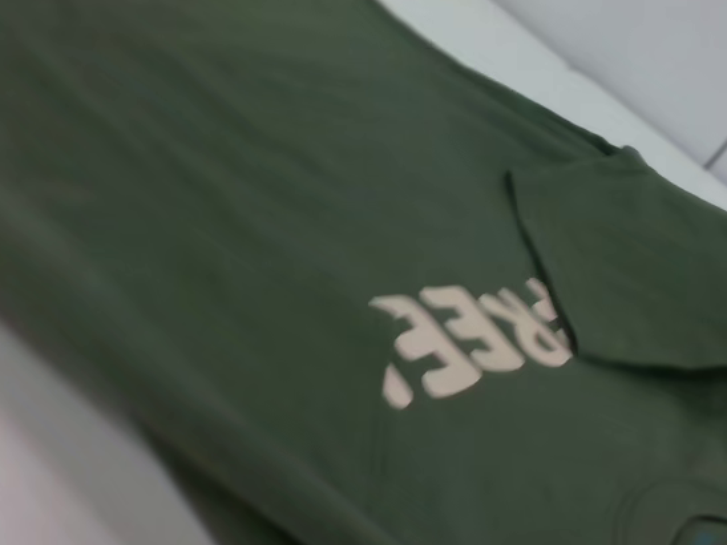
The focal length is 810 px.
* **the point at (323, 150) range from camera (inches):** 17.5
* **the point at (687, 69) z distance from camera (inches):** 34.7
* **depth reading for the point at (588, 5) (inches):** 36.9
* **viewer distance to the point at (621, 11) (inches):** 36.1
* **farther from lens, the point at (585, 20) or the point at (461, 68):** point at (585, 20)
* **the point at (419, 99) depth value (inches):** 23.5
